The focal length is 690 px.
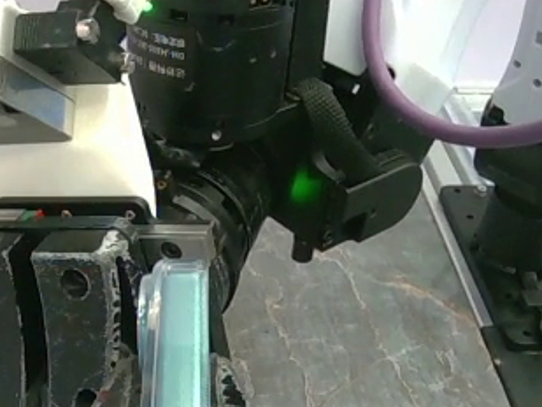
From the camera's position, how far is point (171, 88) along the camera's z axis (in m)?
0.23

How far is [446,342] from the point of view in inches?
20.39

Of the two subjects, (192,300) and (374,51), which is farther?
(374,51)

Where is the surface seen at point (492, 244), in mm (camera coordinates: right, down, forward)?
(174, 34, 569)

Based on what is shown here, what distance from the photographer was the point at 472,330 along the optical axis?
53.1 cm

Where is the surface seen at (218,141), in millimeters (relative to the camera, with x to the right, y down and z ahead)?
(-19, -21, 241)

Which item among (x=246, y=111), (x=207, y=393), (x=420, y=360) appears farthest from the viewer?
(x=420, y=360)

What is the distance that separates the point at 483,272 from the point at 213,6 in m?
0.42

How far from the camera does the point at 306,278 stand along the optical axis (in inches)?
22.17

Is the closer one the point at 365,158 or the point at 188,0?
the point at 188,0

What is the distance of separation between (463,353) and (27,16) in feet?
1.43

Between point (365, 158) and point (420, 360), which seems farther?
point (420, 360)

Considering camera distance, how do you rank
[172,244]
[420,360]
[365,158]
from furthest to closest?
[420,360] → [365,158] → [172,244]

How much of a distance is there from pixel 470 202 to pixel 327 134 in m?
0.40

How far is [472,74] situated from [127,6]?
2.409 feet

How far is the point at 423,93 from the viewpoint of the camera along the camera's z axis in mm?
301

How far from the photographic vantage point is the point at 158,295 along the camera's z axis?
0.397ft

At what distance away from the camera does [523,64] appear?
1.513 feet

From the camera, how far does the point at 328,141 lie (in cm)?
27.5

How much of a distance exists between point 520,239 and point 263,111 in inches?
14.33

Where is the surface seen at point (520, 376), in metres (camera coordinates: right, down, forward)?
(0.174, 0.122, 0.493)

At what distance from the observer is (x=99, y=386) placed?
168 millimetres

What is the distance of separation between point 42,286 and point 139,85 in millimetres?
93
